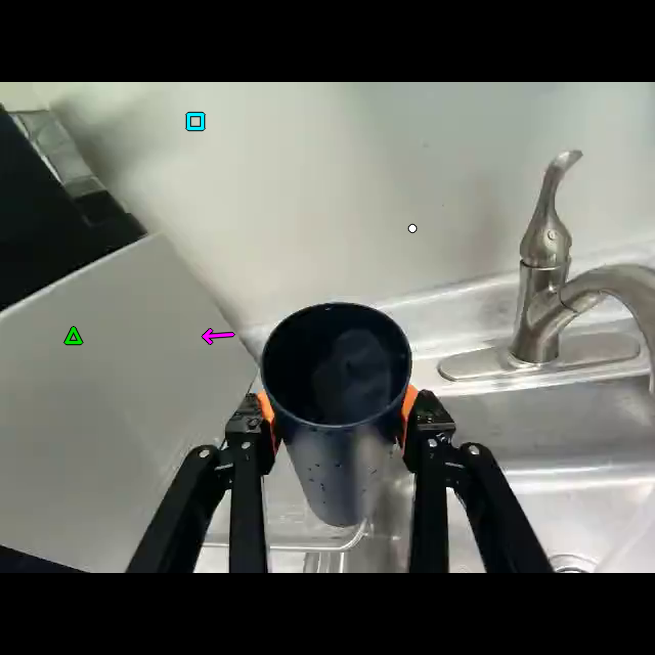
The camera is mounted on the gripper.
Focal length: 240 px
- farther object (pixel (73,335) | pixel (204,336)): pixel (204,336)
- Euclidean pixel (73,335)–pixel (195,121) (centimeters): 30.9
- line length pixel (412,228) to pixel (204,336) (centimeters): 37.2
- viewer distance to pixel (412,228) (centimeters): 37.7
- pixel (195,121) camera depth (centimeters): 32.3
